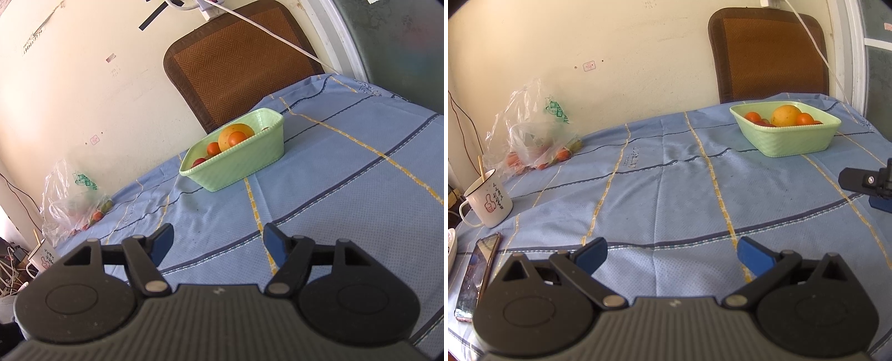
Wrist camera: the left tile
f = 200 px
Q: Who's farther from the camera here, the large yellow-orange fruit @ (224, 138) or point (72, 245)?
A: Point (72, 245)
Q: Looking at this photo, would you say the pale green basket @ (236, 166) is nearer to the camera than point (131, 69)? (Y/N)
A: Y
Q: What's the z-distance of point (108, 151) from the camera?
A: ~0.593 meters
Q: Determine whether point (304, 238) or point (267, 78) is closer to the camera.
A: Point (304, 238)
